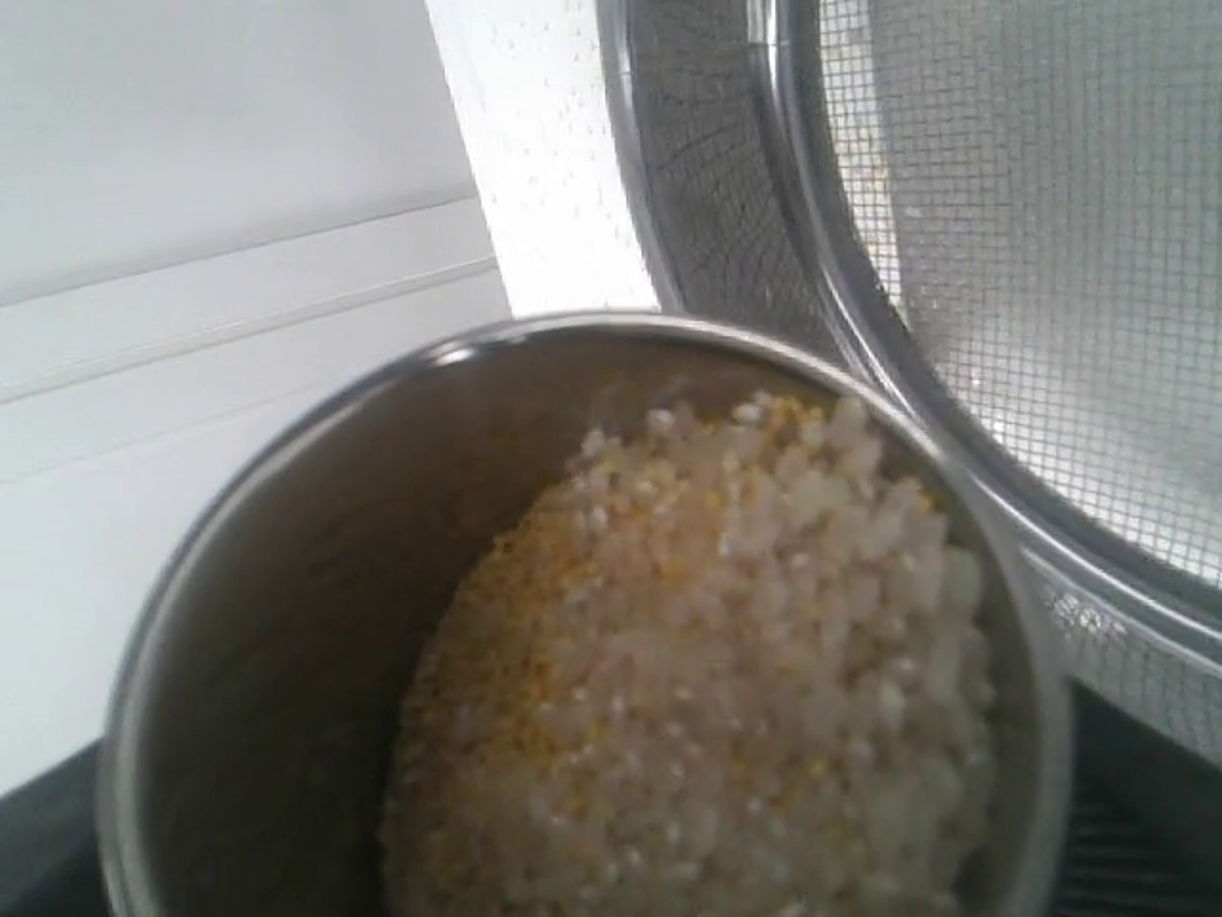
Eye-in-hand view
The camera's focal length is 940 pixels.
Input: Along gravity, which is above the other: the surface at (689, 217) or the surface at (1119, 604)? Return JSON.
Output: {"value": "surface at (689, 217)"}
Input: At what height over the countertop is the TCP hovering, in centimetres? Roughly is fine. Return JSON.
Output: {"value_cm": 12}
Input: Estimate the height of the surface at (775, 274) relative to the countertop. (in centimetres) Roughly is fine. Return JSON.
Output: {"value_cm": 4}
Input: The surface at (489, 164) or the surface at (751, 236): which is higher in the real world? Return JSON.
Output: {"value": "surface at (751, 236)"}
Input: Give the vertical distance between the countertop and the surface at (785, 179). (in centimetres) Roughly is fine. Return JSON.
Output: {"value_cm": 3}
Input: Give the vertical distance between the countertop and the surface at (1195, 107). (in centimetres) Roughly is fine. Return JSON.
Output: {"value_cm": 0}
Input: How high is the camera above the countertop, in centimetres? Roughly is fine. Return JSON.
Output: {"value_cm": 16}
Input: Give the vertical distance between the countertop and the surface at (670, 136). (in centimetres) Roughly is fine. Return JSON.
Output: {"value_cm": 6}
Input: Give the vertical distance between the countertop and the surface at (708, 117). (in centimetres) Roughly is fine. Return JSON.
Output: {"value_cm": 5}
